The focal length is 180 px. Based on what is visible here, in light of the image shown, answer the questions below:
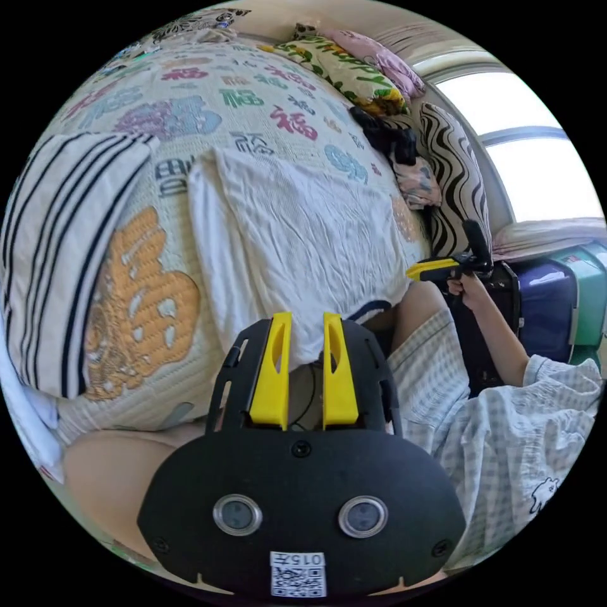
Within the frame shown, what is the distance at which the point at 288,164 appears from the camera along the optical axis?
0.234m

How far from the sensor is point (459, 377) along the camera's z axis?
28.1cm

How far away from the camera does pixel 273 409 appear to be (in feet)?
0.207

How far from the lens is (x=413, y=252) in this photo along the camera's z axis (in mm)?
470

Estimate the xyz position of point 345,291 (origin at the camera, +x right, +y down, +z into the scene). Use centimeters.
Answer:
(6.0, -2.9, 27.3)

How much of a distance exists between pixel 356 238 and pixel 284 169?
0.172m

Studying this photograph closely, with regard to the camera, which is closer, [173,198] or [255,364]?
[255,364]

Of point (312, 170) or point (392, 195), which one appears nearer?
point (312, 170)

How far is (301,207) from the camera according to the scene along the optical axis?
234 mm

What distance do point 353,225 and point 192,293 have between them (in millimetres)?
283

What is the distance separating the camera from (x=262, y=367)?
81mm

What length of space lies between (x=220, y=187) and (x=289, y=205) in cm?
9.6

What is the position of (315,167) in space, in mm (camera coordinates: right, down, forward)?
(16, -264, 268)

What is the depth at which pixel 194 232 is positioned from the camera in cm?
15.3

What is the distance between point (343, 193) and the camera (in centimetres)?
30.3

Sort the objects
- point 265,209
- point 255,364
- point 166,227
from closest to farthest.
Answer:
point 255,364 < point 166,227 < point 265,209

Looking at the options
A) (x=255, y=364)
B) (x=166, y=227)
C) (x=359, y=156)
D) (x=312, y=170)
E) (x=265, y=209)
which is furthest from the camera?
(x=359, y=156)

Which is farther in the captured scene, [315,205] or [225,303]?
[315,205]

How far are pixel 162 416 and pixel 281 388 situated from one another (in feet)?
0.588

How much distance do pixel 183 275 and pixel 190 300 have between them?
27 mm

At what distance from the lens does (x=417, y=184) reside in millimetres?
497

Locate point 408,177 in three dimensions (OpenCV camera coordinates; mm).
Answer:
(382, -501, 495)

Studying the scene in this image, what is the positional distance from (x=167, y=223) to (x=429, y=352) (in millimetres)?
482
